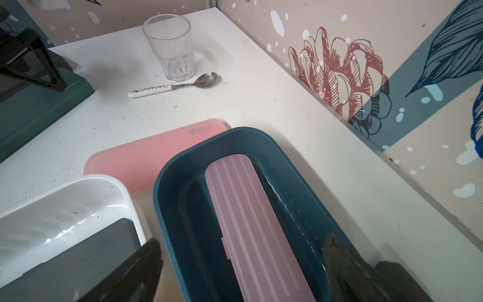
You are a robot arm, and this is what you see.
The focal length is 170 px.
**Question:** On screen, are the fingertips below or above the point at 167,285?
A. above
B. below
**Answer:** A

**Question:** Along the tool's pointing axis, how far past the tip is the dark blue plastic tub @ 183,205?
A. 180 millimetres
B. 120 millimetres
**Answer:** B

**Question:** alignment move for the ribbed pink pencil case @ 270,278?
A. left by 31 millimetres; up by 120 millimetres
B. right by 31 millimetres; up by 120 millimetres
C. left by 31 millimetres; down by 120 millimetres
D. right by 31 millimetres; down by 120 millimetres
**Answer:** D

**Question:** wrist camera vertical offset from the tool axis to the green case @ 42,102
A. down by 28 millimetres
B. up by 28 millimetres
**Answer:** B

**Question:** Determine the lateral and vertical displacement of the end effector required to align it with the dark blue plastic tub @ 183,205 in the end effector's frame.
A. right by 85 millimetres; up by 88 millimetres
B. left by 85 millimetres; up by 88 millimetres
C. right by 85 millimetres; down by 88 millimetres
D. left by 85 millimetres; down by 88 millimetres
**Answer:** D

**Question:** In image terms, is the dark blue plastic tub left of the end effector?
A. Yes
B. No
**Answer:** A

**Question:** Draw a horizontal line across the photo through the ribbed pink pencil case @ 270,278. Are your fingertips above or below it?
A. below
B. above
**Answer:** B

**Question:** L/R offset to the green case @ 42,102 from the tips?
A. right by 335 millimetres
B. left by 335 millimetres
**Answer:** B

